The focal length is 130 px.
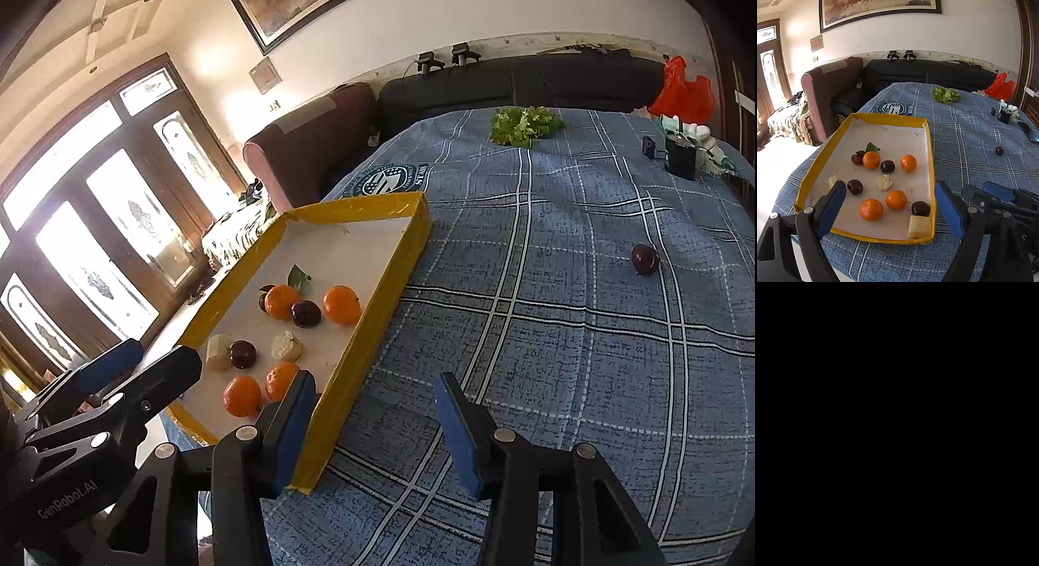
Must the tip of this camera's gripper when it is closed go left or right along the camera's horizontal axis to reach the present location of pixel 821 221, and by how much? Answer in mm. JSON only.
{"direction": "left", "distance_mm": 37}

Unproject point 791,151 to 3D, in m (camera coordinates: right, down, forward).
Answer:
(-1.456, 0.134, 1.409)

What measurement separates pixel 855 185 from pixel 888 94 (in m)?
0.50

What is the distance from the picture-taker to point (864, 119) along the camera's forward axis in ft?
1.29

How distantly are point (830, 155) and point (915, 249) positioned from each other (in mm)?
266

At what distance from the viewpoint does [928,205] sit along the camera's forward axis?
0.20 metres

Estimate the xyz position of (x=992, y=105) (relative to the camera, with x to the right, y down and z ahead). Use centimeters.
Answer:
(51.7, -19.9, 58.0)

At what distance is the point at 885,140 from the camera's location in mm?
352

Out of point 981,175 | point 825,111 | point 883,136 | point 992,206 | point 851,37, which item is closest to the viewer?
point 992,206

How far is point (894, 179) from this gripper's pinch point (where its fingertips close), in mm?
135

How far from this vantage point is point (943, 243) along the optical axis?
156mm

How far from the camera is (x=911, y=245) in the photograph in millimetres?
155

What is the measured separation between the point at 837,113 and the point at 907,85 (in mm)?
990

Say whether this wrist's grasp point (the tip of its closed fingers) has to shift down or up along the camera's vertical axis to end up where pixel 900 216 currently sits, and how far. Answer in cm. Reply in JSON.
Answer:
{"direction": "down", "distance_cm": 8.5}

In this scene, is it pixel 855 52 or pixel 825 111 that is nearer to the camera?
pixel 825 111

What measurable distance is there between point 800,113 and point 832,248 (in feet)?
5.91

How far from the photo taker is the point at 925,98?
1.968 ft

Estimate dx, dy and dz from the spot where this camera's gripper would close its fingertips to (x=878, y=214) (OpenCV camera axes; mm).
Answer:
(-20, 70, 47)

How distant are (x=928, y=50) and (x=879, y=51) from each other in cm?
67.4

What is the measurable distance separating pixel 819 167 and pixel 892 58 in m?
1.71

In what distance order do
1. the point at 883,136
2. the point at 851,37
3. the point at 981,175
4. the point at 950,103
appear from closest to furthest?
the point at 981,175
the point at 883,136
the point at 950,103
the point at 851,37

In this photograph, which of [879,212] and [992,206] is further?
[879,212]

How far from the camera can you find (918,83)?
752mm

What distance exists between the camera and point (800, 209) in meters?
0.16

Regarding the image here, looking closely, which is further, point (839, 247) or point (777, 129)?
point (777, 129)

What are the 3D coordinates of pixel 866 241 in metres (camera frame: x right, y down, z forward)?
(-0.046, 0.152, 0.155)

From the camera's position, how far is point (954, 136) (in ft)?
1.24
